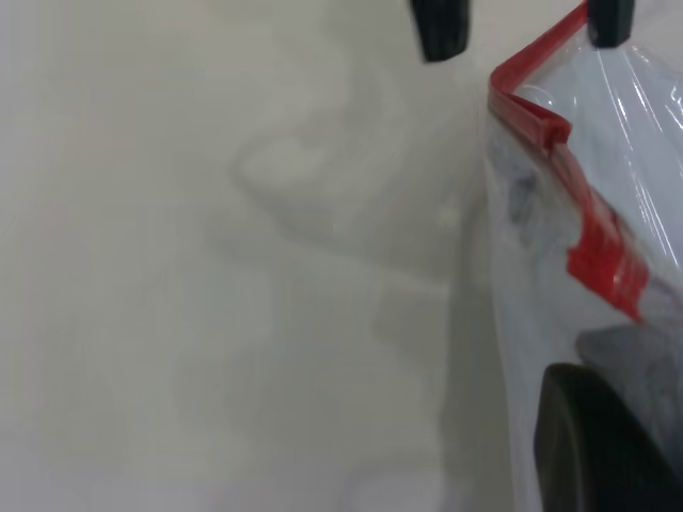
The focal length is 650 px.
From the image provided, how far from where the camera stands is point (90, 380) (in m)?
0.30

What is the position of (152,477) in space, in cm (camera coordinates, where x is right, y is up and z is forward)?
(-8.3, -9.0, 27.7)

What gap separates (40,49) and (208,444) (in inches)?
11.41

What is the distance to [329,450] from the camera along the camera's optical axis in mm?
272

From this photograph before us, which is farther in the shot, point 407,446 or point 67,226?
point 67,226

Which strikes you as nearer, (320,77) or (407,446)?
(407,446)

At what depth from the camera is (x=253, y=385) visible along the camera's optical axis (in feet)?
0.95

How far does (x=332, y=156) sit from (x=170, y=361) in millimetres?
134

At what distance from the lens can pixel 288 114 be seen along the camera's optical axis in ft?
1.20

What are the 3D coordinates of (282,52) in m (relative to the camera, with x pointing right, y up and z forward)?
(-0.040, 0.125, 0.390)

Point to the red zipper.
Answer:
[599, 239]

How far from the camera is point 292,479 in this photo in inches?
10.57

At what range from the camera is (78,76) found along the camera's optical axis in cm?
40.3

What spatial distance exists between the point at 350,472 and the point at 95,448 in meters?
0.11

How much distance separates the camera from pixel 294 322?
0.994 ft

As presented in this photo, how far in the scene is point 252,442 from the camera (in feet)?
0.91

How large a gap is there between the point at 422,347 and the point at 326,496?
0.245ft
